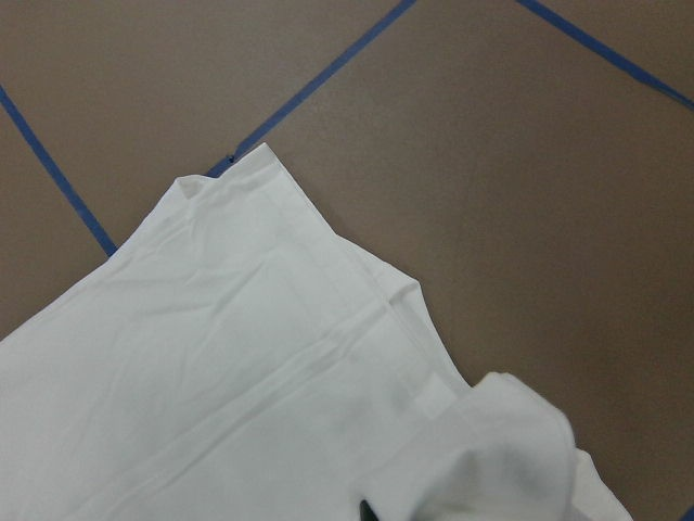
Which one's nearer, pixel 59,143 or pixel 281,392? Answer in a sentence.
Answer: Pixel 281,392 is nearer.
